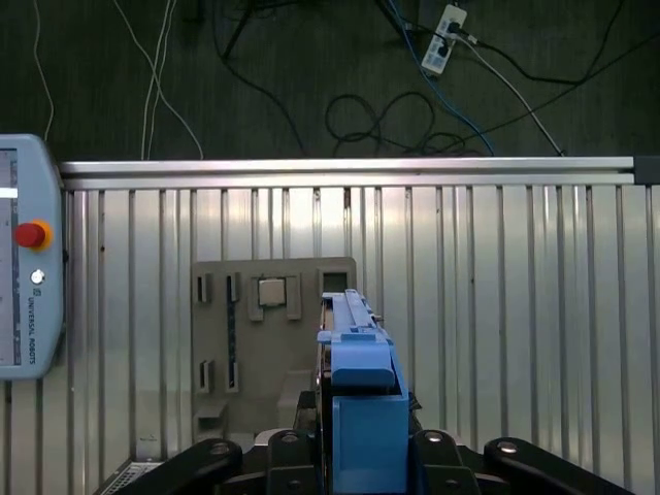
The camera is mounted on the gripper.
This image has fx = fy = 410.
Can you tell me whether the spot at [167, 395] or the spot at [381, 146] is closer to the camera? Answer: the spot at [167, 395]
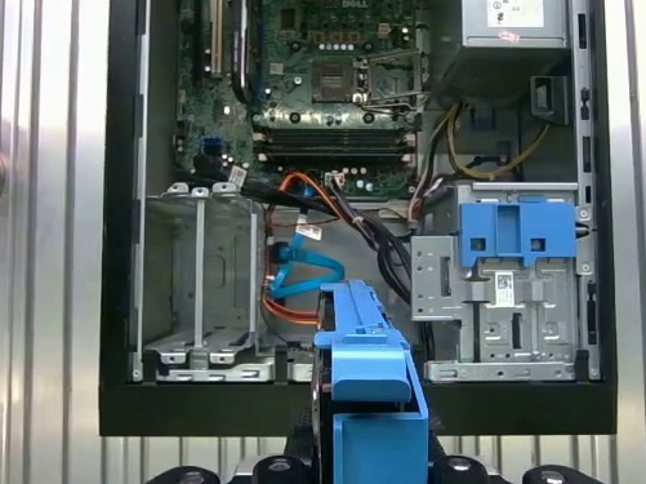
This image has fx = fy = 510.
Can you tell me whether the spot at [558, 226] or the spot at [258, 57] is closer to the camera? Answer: the spot at [558, 226]
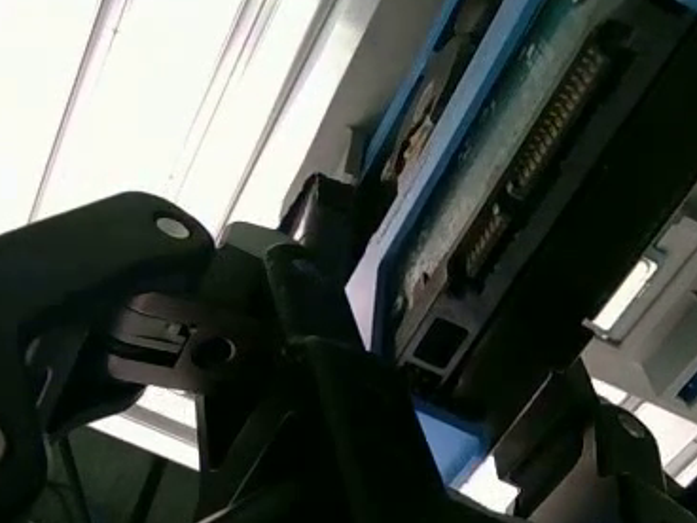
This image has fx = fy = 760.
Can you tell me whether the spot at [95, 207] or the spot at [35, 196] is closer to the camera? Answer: the spot at [95, 207]
